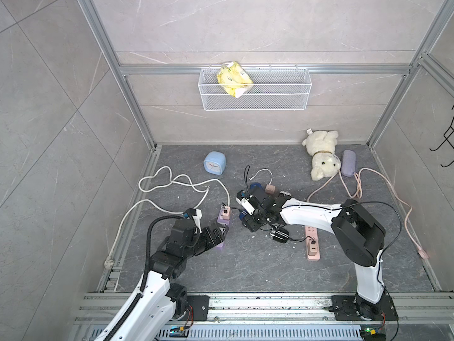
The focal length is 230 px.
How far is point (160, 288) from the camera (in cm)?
53.1
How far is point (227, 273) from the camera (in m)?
0.827
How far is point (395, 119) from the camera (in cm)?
109.4
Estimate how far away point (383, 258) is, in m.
0.857
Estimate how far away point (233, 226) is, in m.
0.934
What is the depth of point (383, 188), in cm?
107.0
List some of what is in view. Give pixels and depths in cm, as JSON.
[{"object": "white teddy bear", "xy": [326, 162], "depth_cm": 104.8}, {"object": "pink power cord", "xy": [423, 252], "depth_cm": 89.2}, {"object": "lavender oval case", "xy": [348, 166], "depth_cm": 109.6}]
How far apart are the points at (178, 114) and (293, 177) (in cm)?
64.1
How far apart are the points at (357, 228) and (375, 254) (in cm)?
6.6
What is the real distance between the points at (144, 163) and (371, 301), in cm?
114.2
